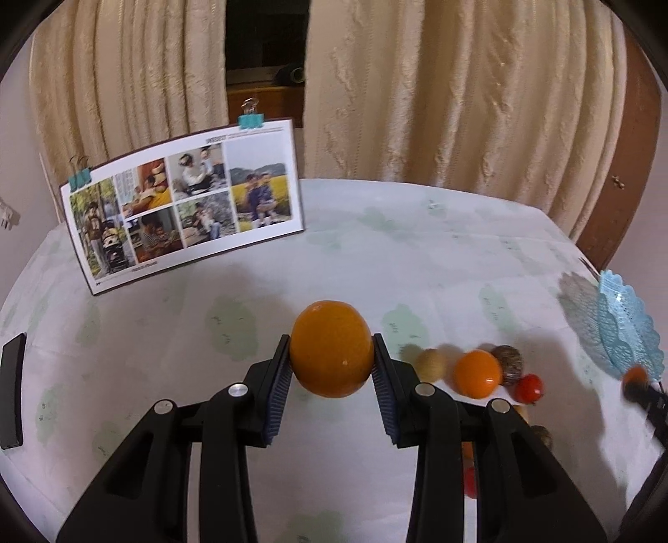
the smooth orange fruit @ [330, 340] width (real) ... 34 millimetres
